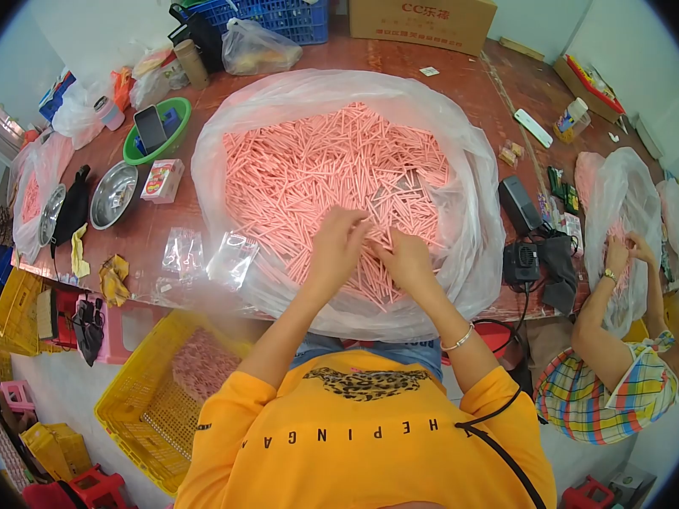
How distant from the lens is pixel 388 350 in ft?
1.831

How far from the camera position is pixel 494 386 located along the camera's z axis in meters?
0.298

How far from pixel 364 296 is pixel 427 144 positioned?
355 millimetres

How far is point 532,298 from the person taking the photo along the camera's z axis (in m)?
0.459

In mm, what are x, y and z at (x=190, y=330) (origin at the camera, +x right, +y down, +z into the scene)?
(-585, 299, 870)

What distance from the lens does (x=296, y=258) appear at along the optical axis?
47.6 centimetres

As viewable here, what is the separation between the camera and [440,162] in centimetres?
52.2

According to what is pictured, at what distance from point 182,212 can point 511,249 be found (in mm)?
719

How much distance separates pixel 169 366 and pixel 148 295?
0.545m

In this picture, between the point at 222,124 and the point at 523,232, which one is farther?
the point at 523,232

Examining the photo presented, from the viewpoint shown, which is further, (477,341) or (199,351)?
(199,351)

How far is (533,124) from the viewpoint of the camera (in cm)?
56.9

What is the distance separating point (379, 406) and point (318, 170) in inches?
16.91

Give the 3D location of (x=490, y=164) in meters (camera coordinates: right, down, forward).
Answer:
(0.293, -0.175, 0.421)

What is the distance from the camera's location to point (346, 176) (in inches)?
19.87

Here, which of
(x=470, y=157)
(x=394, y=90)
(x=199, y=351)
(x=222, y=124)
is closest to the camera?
(x=394, y=90)

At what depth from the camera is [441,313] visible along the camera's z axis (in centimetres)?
34.8

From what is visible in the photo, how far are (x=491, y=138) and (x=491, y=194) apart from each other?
0.916ft

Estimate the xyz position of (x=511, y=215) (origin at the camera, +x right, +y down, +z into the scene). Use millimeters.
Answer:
(392, -89, 496)

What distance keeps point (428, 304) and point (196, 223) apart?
488 mm

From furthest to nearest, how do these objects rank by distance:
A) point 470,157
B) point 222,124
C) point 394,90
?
point 470,157, point 222,124, point 394,90

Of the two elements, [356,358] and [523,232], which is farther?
[523,232]

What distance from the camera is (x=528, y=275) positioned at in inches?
16.80
